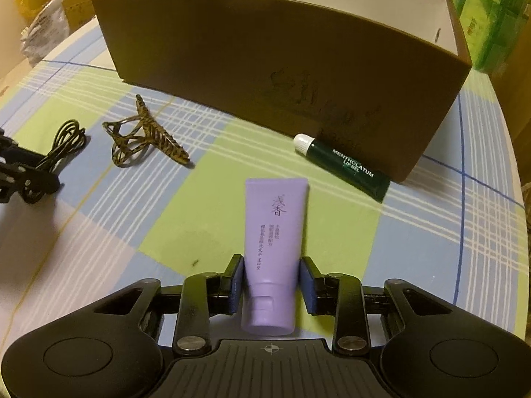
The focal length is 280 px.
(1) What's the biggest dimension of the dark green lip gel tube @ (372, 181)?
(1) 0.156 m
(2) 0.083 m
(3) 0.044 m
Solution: (2)
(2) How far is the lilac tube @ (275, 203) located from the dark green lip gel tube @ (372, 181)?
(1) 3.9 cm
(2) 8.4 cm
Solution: (2)
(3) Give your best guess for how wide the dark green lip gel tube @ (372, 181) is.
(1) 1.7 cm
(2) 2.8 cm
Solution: (1)
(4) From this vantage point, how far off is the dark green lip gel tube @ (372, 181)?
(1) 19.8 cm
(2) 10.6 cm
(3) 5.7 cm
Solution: (1)
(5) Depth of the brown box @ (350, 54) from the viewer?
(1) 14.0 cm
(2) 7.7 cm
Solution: (1)
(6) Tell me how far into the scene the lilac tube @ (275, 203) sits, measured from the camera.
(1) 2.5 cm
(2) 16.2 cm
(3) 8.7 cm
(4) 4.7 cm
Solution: (2)
